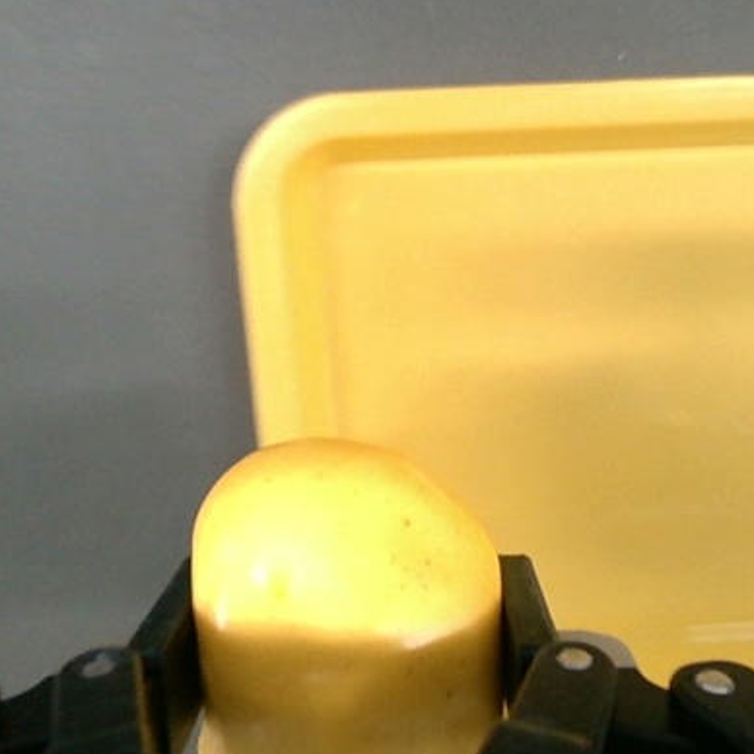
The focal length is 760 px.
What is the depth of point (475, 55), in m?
0.28
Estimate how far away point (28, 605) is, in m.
0.33
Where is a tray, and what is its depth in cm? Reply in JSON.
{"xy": [712, 352], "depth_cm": 30.7}
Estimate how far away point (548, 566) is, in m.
0.33
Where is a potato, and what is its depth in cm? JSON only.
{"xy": [344, 585], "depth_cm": 12.9}
